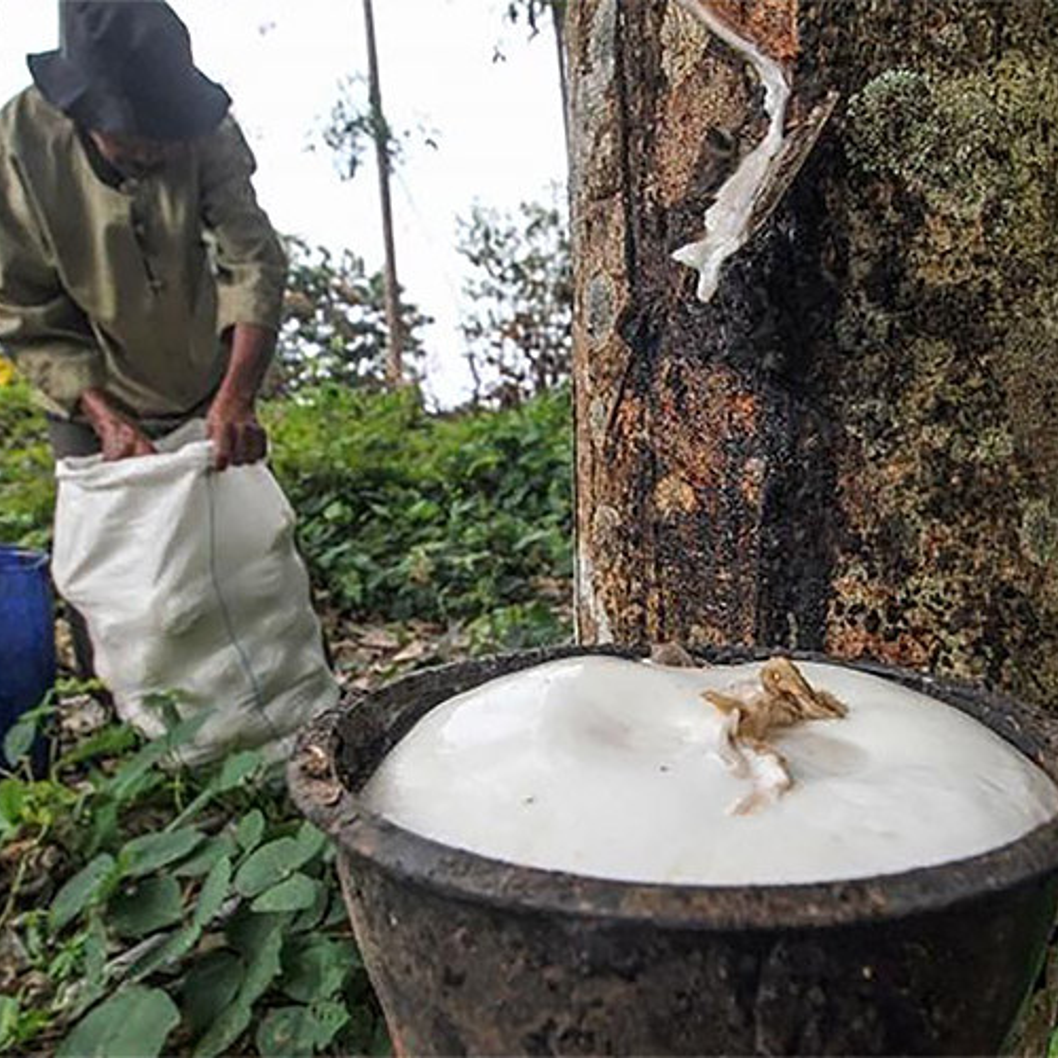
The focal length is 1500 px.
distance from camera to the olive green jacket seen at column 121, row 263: 2.502 meters
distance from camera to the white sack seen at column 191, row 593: 2.342 meters
